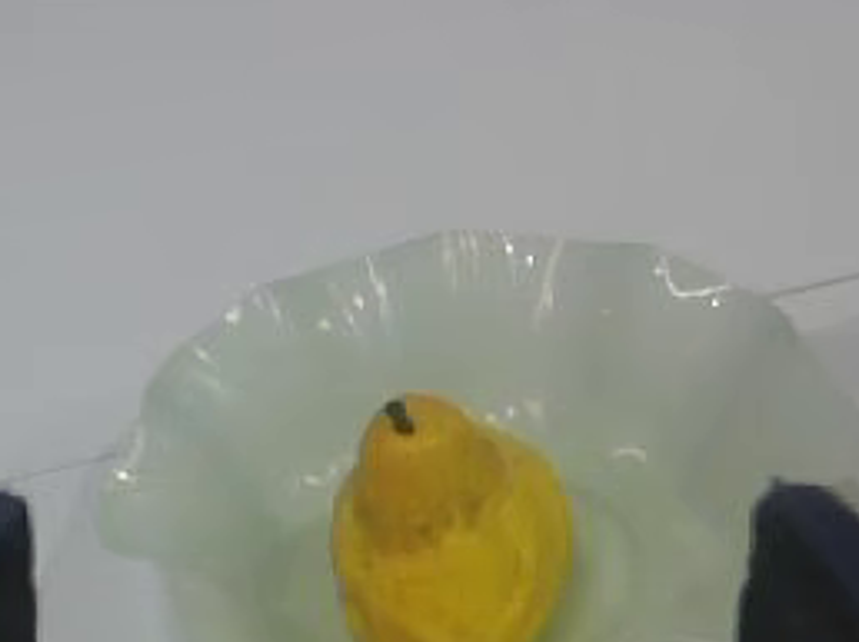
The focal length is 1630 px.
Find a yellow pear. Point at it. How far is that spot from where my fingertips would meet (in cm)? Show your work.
Where the fingertips would meet: at (386, 604), depth: about 12.0 cm
Yellow pear: at (454, 537), depth: about 43.4 cm
Ahead = object depth - fingertip depth = 43.4 - 12.0 = 31.4 cm
Right of the fingertips: about 2.4 cm
Down from the fingertips: about 6.5 cm
Distance = sqrt(ahead^2 + right^2 + down^2) = sqrt(31.4^2 + 2.4^2 + 6.5^2) = 32.2 cm
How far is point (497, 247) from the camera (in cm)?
56.8
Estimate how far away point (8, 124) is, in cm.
81.5
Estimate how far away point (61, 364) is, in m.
0.630
